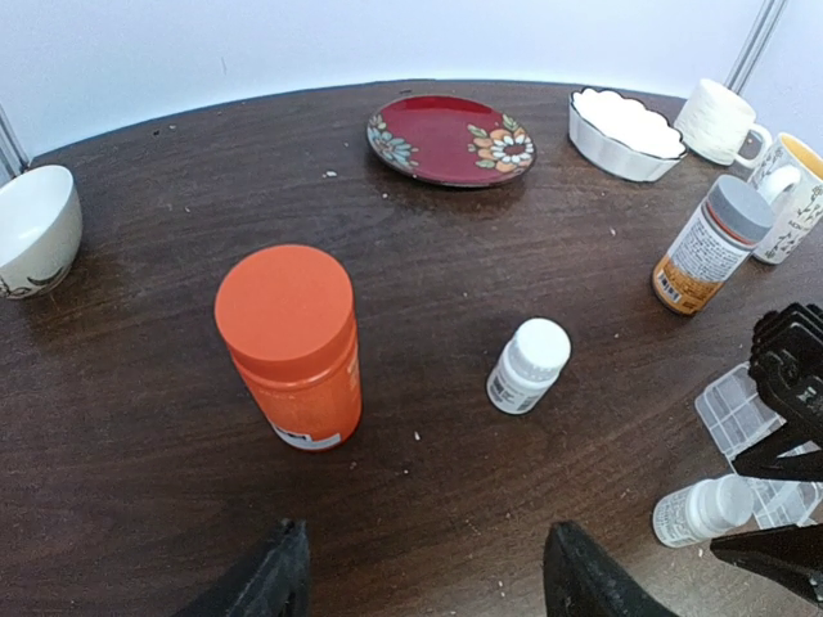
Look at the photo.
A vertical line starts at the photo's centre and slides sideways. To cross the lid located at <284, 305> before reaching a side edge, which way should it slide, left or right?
left
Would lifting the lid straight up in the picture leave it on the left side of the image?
yes
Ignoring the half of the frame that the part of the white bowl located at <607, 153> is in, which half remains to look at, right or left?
left
